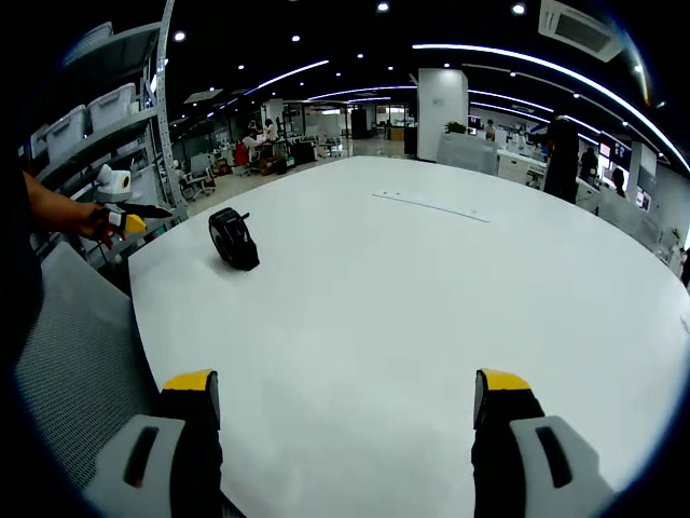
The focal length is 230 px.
From where the picture was taken, the point at (378, 98) is about 497.8 centimeters away.
Comparing how far the point at (316, 268) and the point at (274, 137) are from the camera, the farther is the point at (274, 137).
The point at (267, 332) lies at roughly 22.8 centimeters from the camera.
The z-distance from the camera to the point at (208, 199) is 330.2 centimeters.
The distance from the camera to the point at (450, 275) is 28.7 centimeters.
In this image, the depth of the point at (415, 244) is roughly 35.5 centimeters.
